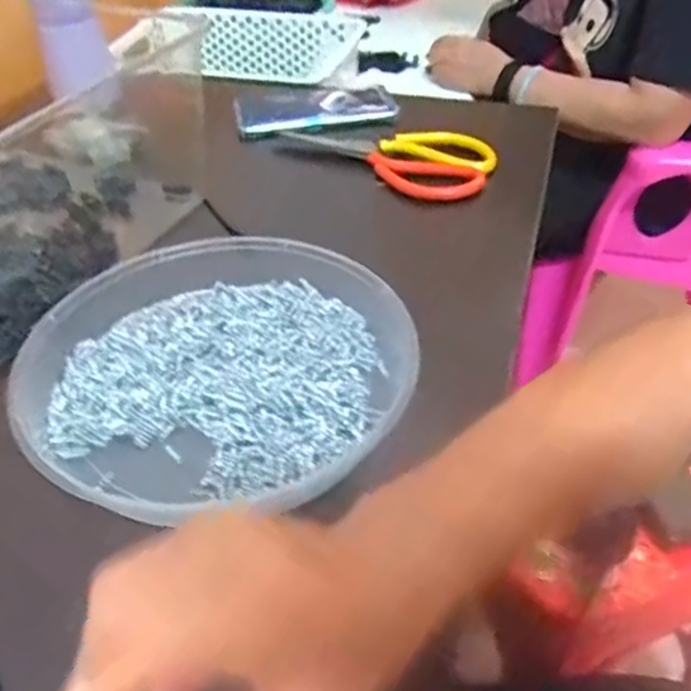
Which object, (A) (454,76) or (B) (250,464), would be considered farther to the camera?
(A) (454,76)

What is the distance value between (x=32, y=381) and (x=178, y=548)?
0.271 m

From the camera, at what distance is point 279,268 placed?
0.524 m

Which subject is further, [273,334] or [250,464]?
[273,334]

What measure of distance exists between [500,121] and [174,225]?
14.98 inches

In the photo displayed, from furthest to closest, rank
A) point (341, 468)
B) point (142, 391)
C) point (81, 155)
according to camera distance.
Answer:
point (81, 155) → point (142, 391) → point (341, 468)

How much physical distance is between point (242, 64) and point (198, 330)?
0.687 metres

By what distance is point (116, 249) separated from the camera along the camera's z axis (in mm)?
598

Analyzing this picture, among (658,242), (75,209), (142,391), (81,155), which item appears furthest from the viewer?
(658,242)

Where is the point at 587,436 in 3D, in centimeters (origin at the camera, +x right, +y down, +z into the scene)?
(10.0, 3.8, 29.7)

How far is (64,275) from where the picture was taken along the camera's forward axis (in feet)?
1.815

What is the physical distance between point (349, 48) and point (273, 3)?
0.316m

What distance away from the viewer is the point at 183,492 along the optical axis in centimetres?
39.7

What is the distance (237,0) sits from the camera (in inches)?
49.04

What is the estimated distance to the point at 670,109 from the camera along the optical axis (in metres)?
0.909

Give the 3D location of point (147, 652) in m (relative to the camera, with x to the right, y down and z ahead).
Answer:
(-0.055, 0.086, 0.200)

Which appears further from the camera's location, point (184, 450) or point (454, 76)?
point (454, 76)

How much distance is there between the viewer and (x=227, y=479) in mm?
399

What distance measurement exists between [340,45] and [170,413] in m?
0.742

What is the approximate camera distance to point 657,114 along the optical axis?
0.911m

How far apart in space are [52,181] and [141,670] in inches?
21.83

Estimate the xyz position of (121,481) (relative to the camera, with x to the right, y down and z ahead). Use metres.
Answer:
(-0.127, 0.077, 0.408)

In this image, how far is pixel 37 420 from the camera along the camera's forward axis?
42.3cm
